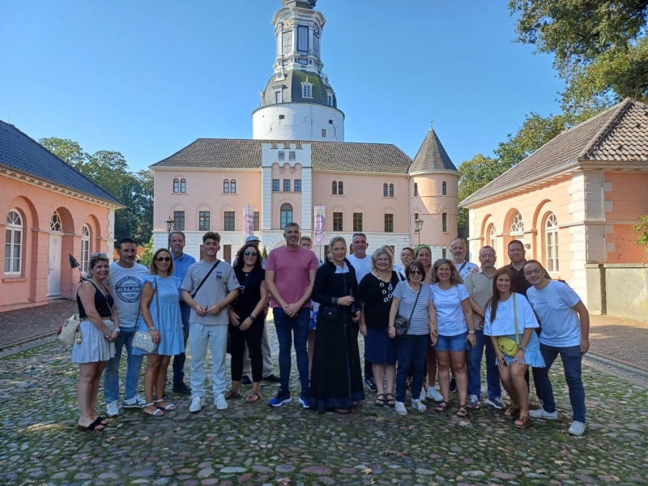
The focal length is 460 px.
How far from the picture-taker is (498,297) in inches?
194

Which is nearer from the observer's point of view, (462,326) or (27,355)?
(462,326)

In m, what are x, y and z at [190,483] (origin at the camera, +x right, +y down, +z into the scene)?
(-0.98, 1.77, 3.39)

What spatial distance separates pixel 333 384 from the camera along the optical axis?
4996mm

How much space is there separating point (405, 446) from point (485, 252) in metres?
2.58

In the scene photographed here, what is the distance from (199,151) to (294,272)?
124 feet

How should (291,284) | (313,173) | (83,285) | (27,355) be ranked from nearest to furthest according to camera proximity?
(83,285) → (291,284) → (27,355) → (313,173)

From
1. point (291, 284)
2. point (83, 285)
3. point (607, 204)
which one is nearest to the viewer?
point (83, 285)

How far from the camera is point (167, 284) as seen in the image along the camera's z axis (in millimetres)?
5012

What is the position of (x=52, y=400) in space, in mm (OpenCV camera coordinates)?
(-3208, 1860, 5418)

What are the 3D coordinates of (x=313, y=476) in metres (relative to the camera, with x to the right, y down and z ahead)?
(-0.08, 1.79, 3.51)

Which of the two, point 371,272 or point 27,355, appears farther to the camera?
point 27,355

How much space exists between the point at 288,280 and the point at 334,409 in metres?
1.51

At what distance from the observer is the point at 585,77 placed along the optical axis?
20609 millimetres

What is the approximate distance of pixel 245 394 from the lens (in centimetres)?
562

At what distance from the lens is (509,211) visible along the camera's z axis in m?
18.2

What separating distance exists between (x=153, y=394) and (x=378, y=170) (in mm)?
37354

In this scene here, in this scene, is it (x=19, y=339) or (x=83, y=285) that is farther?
(x=19, y=339)

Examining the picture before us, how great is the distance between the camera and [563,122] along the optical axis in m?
28.6

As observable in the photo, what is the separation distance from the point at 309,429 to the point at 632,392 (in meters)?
4.38

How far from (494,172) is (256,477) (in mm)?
42526

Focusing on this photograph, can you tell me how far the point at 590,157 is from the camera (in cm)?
1355

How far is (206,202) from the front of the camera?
39000 millimetres
